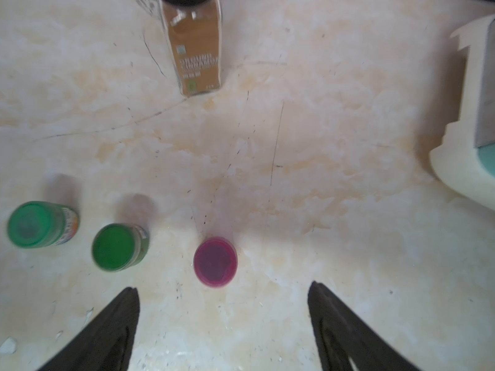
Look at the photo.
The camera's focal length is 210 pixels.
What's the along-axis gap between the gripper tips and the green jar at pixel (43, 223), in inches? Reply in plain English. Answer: The approach-axis offset between the TCP and the green jar at pixel (43, 223) is 2.4 inches.
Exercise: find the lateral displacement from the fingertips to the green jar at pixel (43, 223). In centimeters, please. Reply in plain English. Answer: The lateral offset of the green jar at pixel (43, 223) from the gripper fingertips is 13.5 centimeters to the left.
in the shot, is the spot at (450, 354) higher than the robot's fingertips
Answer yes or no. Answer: No.
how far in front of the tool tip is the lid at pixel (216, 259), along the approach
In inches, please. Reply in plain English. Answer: Along the tool axis, the lid at pixel (216, 259) sits beyond the tool tip by 1.9 inches.
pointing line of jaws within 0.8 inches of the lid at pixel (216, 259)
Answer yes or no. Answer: No
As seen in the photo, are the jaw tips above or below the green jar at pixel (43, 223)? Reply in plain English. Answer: The jaw tips appear below the green jar at pixel (43, 223) in the photo.
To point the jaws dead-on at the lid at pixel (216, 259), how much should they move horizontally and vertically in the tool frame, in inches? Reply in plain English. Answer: The alignment correction needed for the lid at pixel (216, 259) in the gripper's own frame is 0.2 inches to the left and 1.2 inches down.
